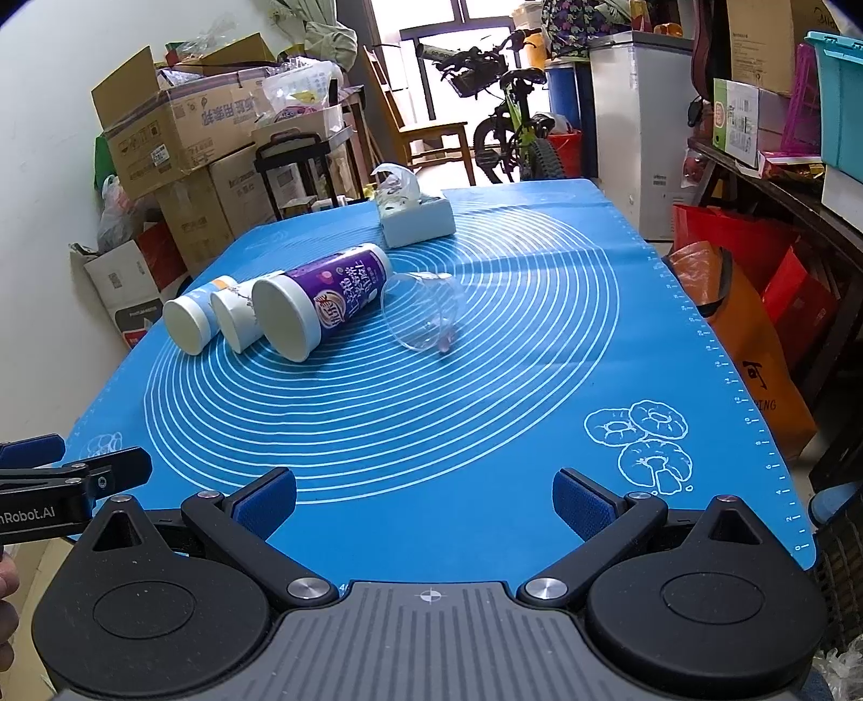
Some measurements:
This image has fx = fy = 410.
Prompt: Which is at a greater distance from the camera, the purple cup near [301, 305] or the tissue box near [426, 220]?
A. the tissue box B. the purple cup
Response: A. the tissue box

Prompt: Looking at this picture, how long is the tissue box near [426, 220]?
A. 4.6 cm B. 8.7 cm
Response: B. 8.7 cm

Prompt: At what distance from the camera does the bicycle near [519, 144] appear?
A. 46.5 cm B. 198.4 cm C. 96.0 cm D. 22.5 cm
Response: C. 96.0 cm

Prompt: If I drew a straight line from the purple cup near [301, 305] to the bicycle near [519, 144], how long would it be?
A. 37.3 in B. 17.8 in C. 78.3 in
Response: A. 37.3 in

